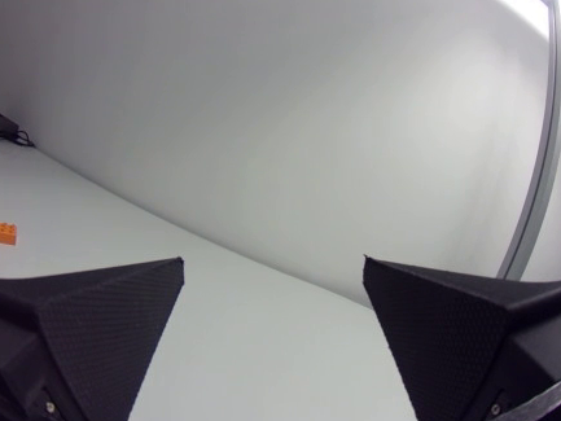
Looking at this photo, what's the depth of pixel (442, 4) in inches? Roughly is fine. Around 26 in.
What's the z-distance of pixel (141, 23) from the camera in inches? Roughly is fine. Depth: 29 in.
Measure the straight-line distance from pixel (442, 4) to pixel (141, 23). Use inches. Roughly is fine. About 38 in apart.
Range to pixel (207, 412) in inches? Roughly is fine. 10 in.
In this image, which is closer: pixel (277, 323) or pixel (470, 118)? Pixel (277, 323) is closer.
For this image, determine the depth of pixel (268, 91). Use inches. Roughly is fine. It's 30 in away.
depth from camera for pixel (345, 371)
Use inches. Roughly is fine. I'd estimate 17 in.
